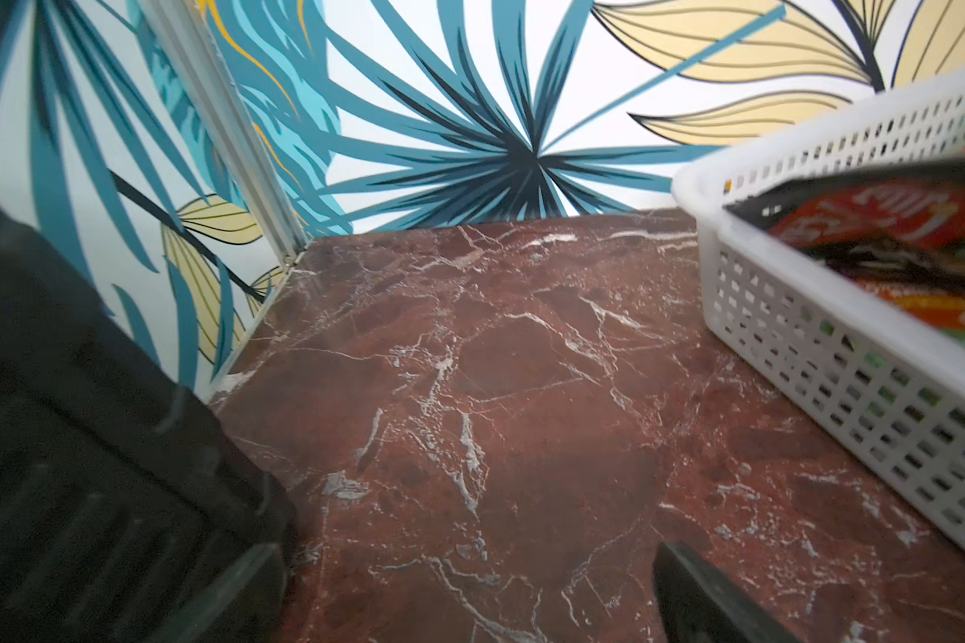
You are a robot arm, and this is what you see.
Input: Relative to my gripper, is the basket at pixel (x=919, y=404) on the left or the right?
Output: Right.
Input: Does the TCP fall short of the basket after 4 cm along its heading?
Output: Yes.
